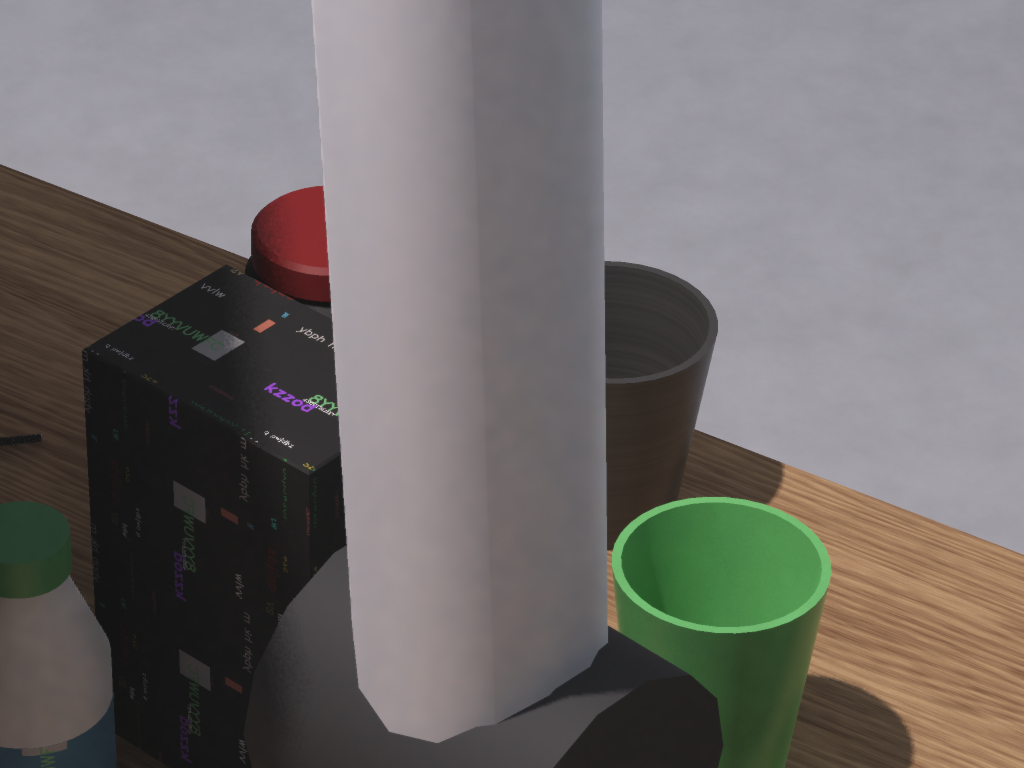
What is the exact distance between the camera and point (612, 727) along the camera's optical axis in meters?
1.053

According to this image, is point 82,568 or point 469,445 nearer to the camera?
point 469,445

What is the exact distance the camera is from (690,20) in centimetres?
311.8

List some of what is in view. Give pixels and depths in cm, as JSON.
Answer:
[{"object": "bolt", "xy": [21, 439], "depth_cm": 141.1}]

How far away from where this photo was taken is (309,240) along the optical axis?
4.439 ft

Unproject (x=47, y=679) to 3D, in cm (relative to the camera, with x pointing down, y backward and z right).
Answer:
(8.7, -113.0, -13.7)

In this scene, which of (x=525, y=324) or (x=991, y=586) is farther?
(x=991, y=586)

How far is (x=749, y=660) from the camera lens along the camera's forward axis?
1.200 meters

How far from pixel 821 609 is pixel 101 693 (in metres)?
0.232

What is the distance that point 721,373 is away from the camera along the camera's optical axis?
271.6 centimetres

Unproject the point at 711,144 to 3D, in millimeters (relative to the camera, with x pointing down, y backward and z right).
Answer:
(-185, -2964, 154)

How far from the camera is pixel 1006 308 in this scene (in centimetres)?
279.1

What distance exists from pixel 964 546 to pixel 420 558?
1.337 feet

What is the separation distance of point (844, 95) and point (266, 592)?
1.893 meters

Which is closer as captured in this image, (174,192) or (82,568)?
(82,568)

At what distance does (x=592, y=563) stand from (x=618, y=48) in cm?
206.4

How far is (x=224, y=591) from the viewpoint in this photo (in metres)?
1.204

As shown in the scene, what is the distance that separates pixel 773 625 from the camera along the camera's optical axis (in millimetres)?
1194
